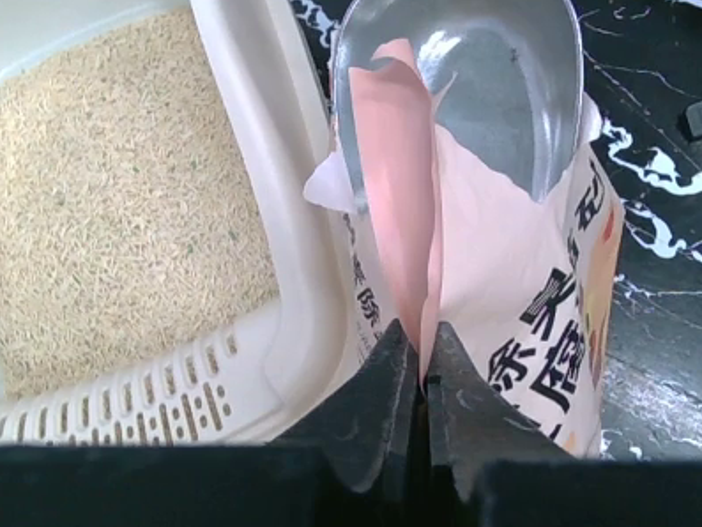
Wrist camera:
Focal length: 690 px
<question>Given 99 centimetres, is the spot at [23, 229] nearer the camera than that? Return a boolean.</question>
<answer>true</answer>
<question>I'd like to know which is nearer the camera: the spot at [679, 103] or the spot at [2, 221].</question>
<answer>the spot at [679, 103]</answer>
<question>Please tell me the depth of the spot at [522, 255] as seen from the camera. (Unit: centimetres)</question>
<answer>around 16.6 centimetres</answer>
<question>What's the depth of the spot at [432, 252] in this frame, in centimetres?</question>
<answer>around 12.8 centimetres</answer>
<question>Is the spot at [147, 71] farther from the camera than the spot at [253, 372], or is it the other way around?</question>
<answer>the spot at [147, 71]</answer>
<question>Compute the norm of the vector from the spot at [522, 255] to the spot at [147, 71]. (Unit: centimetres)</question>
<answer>around 40.3 centimetres</answer>
